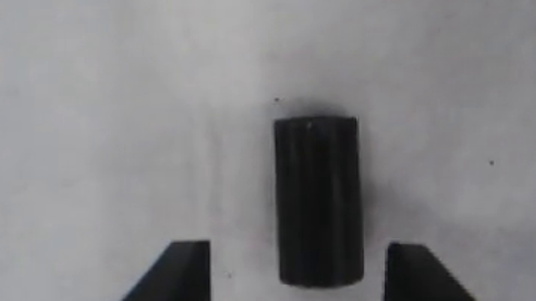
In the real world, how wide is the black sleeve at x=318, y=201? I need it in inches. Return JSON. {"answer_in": 0.7}
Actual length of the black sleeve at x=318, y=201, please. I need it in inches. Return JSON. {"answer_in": 1.3}
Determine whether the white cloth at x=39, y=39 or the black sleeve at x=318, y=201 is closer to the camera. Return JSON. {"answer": "black sleeve"}
